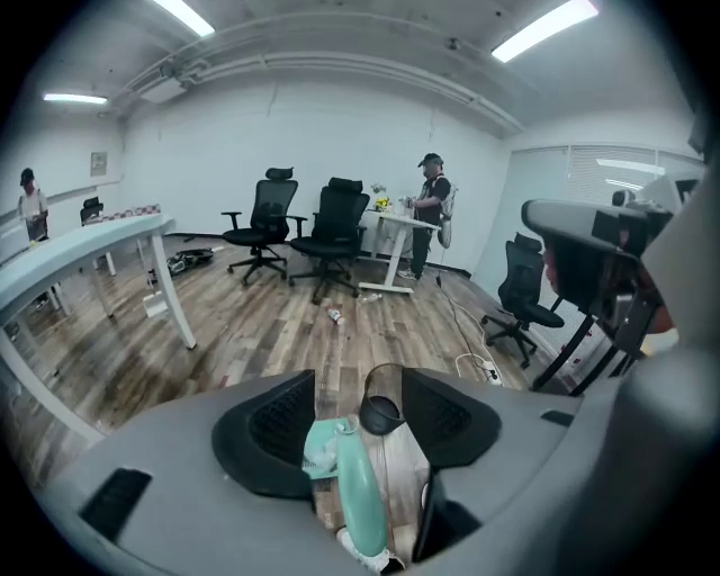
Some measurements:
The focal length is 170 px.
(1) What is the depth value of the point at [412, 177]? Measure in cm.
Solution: 218.6
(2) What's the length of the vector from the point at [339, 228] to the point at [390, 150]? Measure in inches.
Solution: 62.4
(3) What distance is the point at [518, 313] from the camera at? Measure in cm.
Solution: 117.0
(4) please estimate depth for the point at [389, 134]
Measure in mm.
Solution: 1905
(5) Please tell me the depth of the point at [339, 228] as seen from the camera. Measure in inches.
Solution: 62.3
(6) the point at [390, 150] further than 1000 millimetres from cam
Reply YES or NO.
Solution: YES.
